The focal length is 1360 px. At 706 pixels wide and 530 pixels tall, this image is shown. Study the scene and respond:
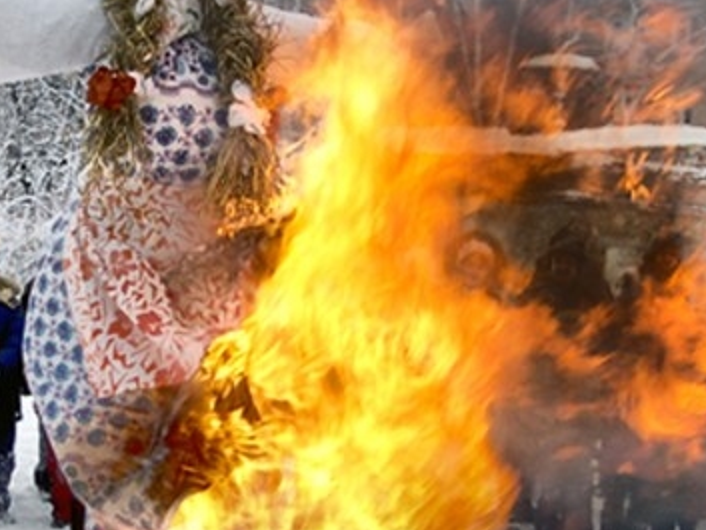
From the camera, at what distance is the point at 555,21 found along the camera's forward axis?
3.30 metres

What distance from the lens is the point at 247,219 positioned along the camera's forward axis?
11.8ft

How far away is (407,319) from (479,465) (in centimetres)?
45

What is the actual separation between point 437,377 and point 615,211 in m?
0.62

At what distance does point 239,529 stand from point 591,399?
1.10 meters

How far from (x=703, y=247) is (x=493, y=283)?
1.77 feet

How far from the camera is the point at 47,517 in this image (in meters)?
7.98

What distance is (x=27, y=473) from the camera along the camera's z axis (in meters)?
9.28

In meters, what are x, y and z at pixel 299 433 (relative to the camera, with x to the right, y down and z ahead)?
(-0.14, 0.43, 3.52)

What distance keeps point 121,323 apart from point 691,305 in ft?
4.78

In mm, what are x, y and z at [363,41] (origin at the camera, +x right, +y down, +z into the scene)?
(24, -586, 3594)

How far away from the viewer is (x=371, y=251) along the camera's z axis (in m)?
3.48

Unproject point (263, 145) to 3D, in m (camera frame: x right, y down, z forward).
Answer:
(-0.24, -0.32, 3.59)

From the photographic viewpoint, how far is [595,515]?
5613 mm

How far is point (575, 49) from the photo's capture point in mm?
3301

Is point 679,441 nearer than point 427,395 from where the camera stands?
No

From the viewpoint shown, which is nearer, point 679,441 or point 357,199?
point 357,199

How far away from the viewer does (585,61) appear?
10.9 feet

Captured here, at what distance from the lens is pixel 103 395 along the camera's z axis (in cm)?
357

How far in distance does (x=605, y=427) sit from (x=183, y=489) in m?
1.30
